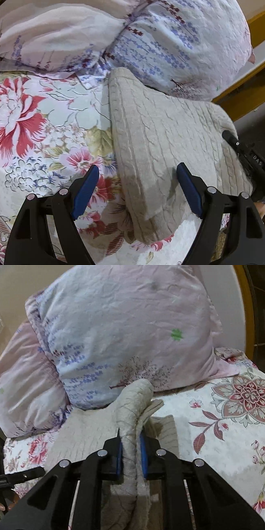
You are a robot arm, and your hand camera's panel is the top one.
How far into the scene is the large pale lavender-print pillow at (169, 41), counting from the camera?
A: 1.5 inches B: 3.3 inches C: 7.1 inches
C
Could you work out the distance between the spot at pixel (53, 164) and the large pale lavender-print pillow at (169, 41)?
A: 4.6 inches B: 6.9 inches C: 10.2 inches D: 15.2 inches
C
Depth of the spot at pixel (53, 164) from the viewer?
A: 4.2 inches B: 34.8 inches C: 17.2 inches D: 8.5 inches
A
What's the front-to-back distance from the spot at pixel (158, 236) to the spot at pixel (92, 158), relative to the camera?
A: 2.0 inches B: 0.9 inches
A
